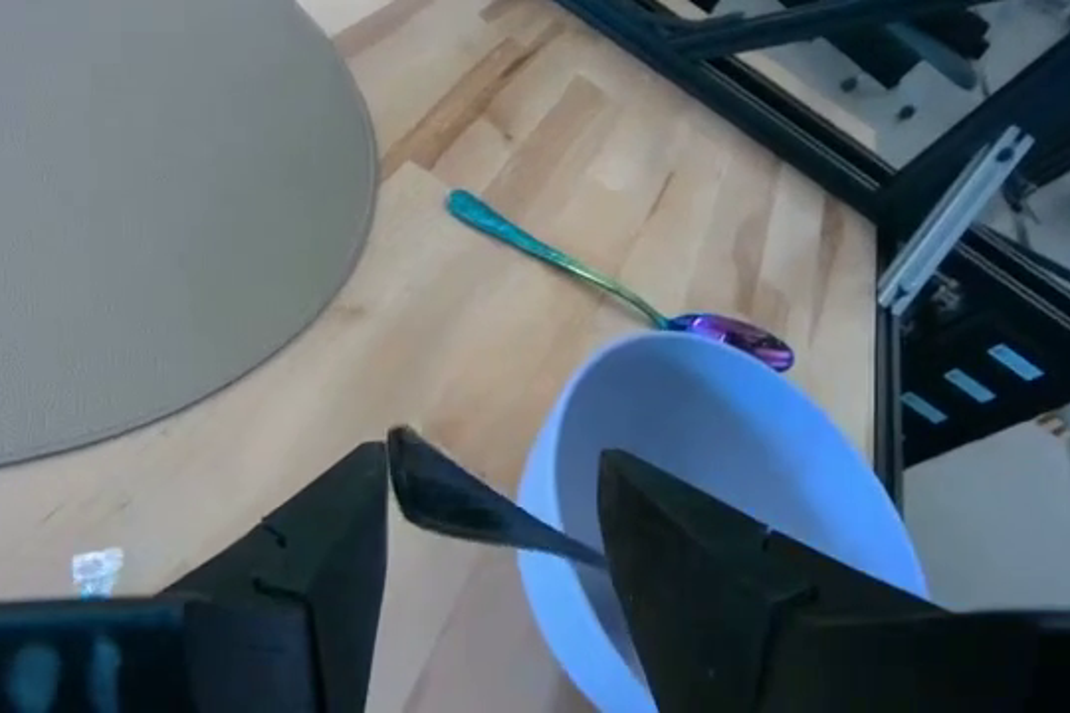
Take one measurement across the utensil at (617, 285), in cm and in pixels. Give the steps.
Physical span ≈ 20.1 cm
Endpoints: (448, 207), (789, 366)
Span in pixels = √((789 − 448)² + (366 − 207)²) = 376 px
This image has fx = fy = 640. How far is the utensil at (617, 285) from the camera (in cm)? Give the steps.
Distance = focal length × physical span / span in pixels = 640 × 20.1 / 376 = 34.2 cm
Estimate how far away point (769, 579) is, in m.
0.064
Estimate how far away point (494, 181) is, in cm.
37.3
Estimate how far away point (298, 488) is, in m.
0.235
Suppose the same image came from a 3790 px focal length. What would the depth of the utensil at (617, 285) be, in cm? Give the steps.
Distance = focal length × physical span / span in pixels = 3790 × 20.1 / 376 = 202.6 cm
